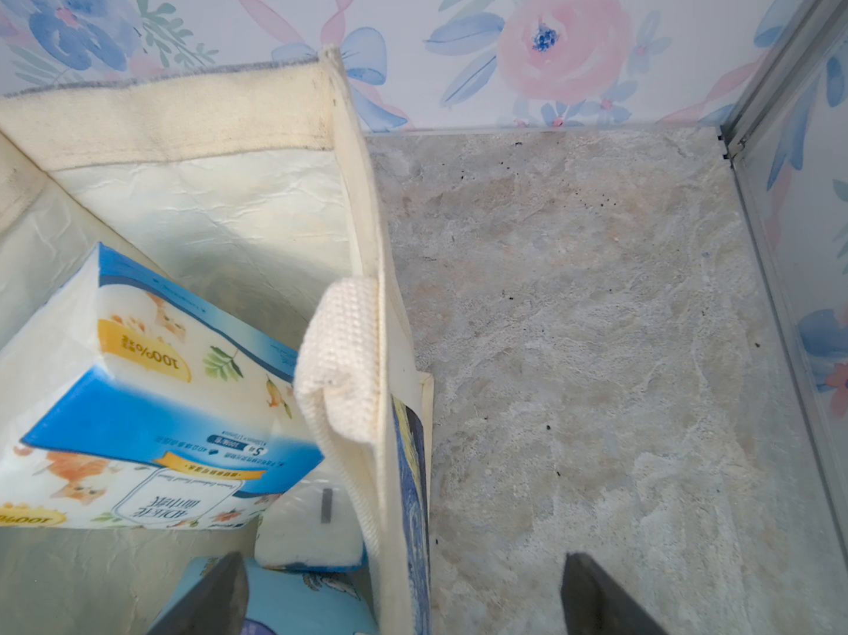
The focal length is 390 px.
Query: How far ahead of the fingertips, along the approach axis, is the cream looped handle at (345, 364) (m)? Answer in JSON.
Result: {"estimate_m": 0.025}
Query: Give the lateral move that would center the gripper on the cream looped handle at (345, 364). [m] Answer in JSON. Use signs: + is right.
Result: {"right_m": -0.018}
